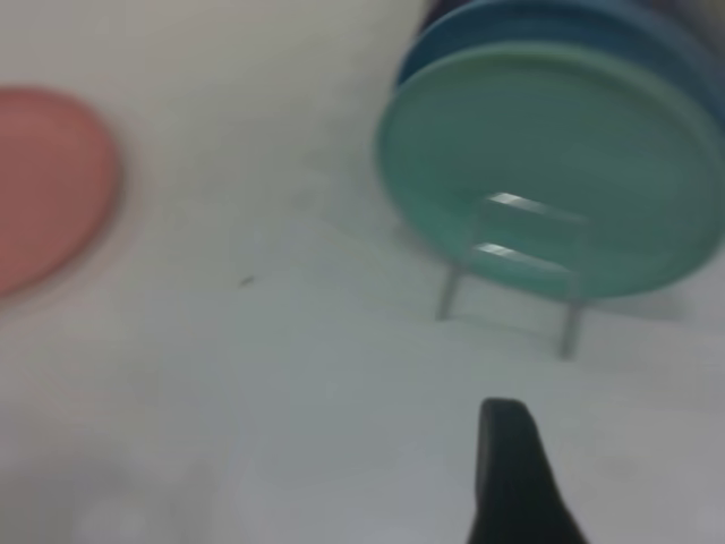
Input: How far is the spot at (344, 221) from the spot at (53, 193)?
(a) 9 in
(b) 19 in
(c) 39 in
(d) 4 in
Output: a
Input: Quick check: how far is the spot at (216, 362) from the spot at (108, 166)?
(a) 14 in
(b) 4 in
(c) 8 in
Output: c
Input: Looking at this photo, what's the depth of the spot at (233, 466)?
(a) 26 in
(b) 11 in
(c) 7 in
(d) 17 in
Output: d
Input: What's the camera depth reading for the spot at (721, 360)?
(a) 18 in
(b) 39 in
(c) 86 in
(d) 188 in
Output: a
